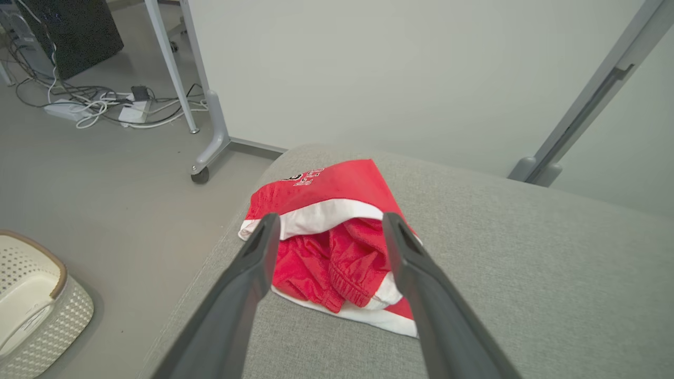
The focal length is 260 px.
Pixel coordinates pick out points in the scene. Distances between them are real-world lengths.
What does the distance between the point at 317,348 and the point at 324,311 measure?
0.100 feet

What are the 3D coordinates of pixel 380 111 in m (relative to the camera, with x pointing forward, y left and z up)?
(0.707, -0.119, 0.199)

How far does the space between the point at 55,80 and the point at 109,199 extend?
2.952 ft

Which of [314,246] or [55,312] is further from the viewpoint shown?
[55,312]

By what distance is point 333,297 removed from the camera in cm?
22.1

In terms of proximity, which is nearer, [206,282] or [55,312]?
[206,282]

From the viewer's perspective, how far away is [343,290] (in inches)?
8.24

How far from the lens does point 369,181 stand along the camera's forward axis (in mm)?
279

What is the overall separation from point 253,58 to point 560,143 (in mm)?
828

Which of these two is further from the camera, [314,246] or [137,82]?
[137,82]

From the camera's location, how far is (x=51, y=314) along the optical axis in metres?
0.456

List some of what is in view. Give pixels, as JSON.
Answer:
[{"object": "white perforated basket", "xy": [32, 311]}]

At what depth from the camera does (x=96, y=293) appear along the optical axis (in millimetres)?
589

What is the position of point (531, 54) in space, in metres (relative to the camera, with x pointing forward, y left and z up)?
(0.533, -0.411, 0.276)

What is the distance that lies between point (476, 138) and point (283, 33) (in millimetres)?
561

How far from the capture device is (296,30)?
614 millimetres

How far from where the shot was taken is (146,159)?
921 millimetres

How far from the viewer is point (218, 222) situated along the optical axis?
2.470 ft
